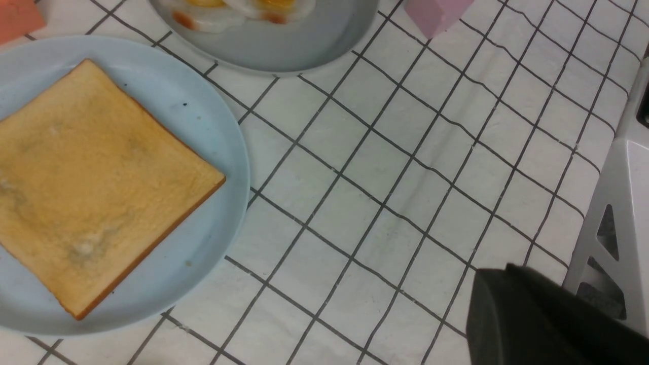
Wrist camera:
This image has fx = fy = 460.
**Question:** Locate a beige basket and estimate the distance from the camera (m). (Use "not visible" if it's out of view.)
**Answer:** not visible

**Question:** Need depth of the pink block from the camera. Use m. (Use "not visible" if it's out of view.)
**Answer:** 0.378m

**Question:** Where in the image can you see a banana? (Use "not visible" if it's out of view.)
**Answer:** not visible

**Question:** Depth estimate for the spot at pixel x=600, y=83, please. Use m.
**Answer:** 0.436m

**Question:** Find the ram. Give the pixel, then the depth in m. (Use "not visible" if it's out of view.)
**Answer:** not visible

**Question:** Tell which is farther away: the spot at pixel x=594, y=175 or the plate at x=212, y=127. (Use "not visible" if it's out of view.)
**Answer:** the spot at pixel x=594, y=175

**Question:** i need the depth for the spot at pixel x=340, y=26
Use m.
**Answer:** 0.374m

